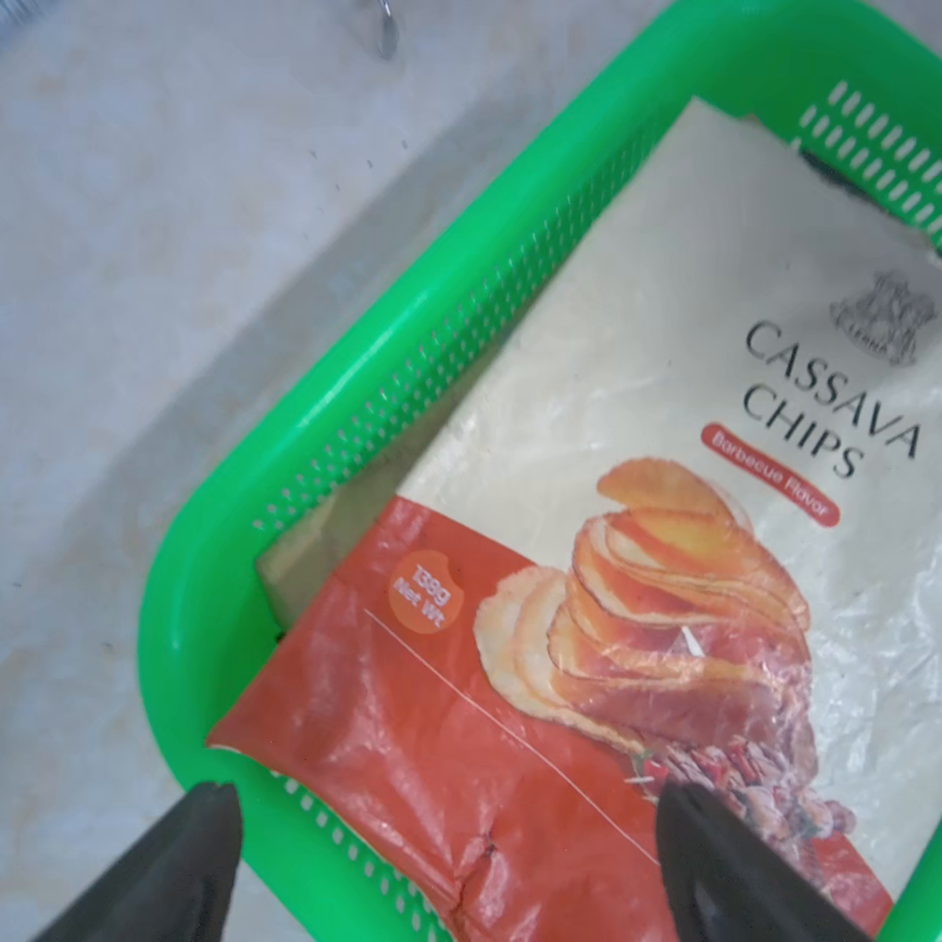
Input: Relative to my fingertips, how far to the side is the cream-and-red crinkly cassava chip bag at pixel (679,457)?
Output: 8.3 cm right.
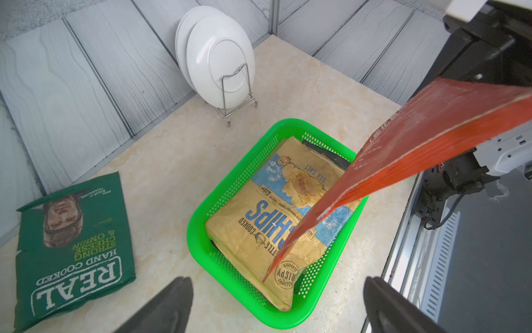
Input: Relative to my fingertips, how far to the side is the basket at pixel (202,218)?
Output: 13.3 cm left.
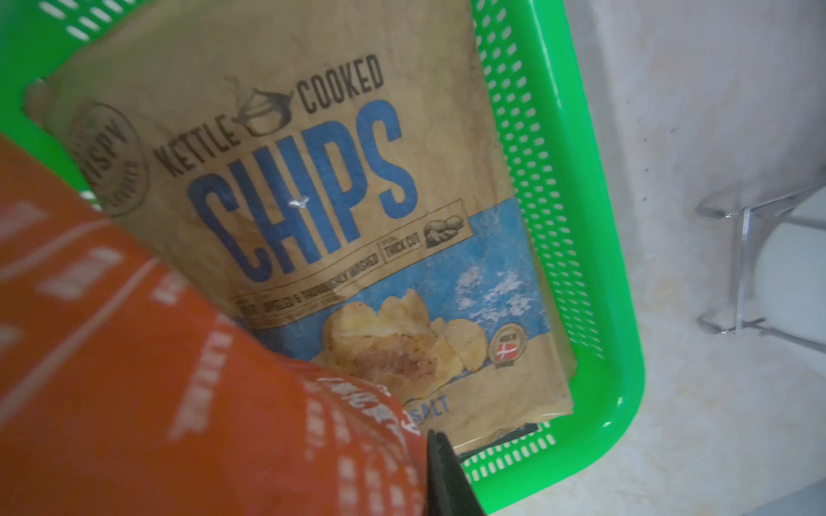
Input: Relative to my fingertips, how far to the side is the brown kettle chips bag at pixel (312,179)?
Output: 4.8 cm left.
